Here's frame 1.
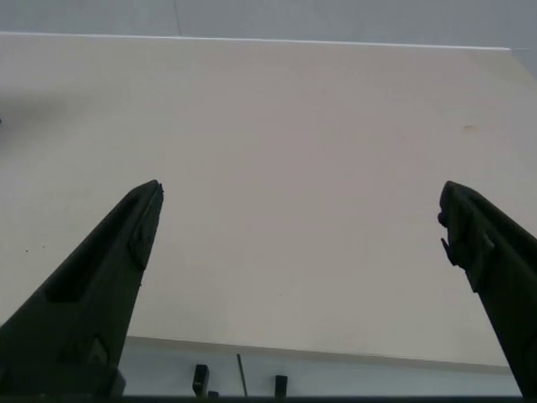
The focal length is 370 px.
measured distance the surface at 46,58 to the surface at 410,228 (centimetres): 65.4
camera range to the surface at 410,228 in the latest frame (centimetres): 37.1
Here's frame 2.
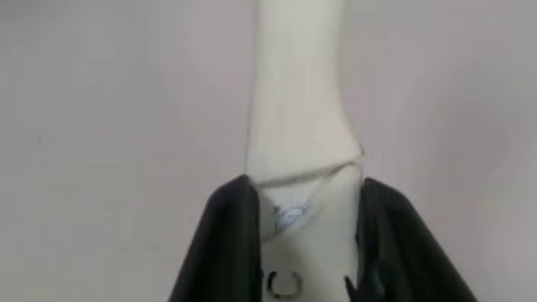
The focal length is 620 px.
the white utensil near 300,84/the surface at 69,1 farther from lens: surface at 69,1
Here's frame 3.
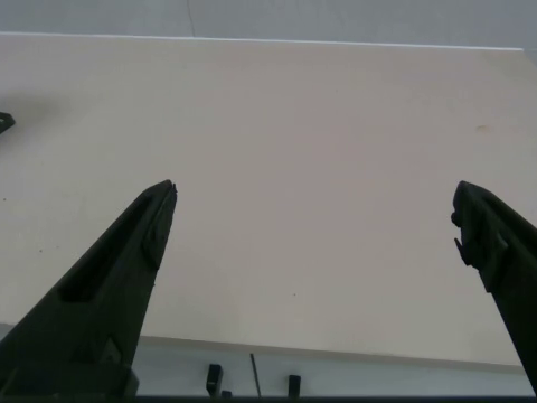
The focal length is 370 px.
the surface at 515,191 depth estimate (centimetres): 39.7
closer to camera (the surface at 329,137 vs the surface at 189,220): surface at 189,220
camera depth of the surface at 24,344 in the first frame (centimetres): 6.4
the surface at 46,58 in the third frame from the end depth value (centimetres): 63.9
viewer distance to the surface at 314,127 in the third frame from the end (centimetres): 48.9
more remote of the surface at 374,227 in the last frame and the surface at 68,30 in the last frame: surface at 68,30 in the last frame
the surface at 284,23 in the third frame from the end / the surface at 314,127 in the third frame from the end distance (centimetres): 31.2
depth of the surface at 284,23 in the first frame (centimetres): 68.7
